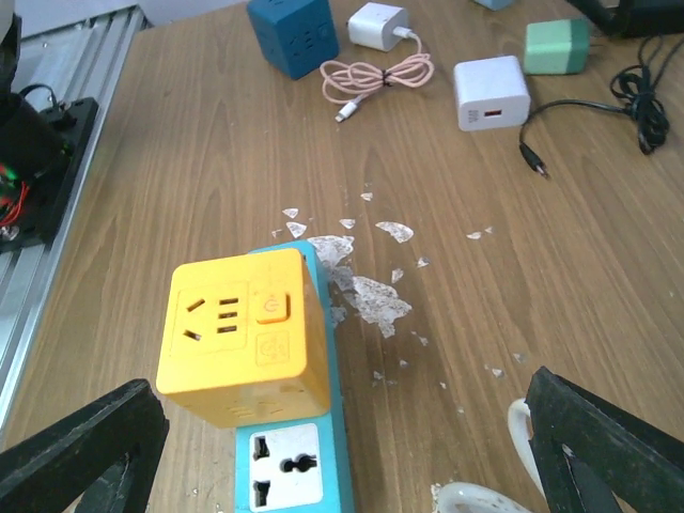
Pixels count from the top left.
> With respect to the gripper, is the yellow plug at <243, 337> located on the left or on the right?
Left, as far as I can tell.
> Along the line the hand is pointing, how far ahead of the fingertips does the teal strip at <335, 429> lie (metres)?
I'd say 0.073 metres.
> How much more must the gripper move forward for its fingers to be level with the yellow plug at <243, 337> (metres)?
About 0.062 metres, forward only.
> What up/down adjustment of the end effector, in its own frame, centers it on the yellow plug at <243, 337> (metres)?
The gripper should go 0.028 metres down.
